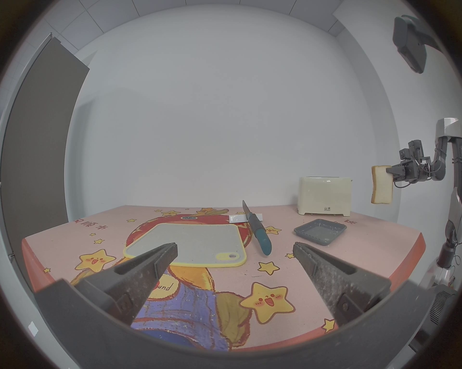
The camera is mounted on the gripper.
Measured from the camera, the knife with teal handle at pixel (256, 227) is 24.7 centimetres away.
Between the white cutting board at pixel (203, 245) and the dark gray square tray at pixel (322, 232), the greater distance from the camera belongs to the dark gray square tray.
